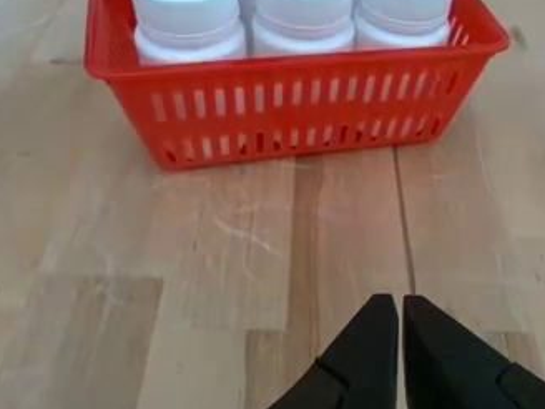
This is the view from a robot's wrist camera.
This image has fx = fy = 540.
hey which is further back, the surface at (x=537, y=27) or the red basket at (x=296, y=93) surface at (x=537, y=27)
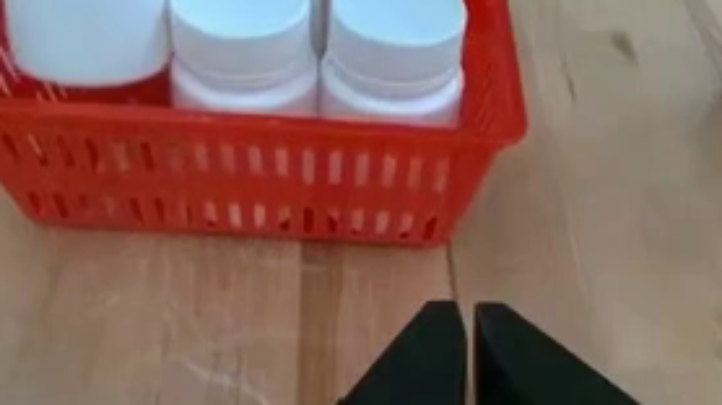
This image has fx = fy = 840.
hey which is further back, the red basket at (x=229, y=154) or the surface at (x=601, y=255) surface at (x=601, y=255)
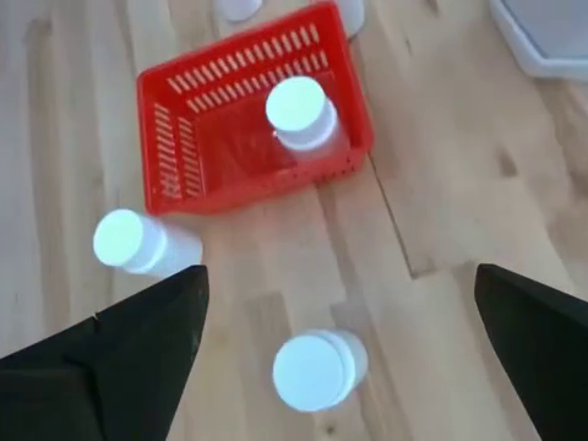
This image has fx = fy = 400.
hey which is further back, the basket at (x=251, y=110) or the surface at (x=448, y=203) basket at (x=251, y=110)
